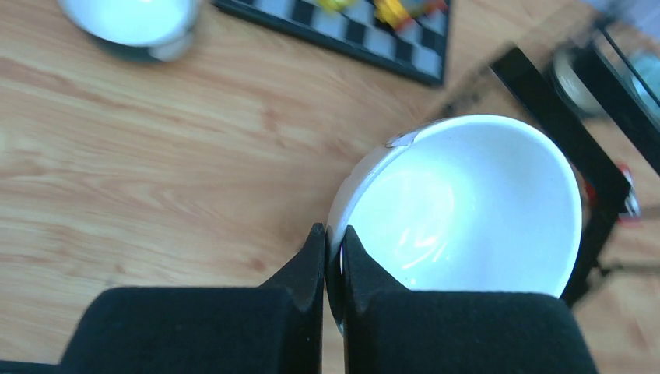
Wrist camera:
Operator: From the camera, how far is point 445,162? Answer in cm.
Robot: 17.8 cm
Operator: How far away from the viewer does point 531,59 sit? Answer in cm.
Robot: 56.2 cm
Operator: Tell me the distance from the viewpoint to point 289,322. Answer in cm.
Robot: 4.3 cm
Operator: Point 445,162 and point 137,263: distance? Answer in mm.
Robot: 307 mm
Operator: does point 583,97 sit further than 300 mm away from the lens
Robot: yes
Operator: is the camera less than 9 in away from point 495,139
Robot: yes
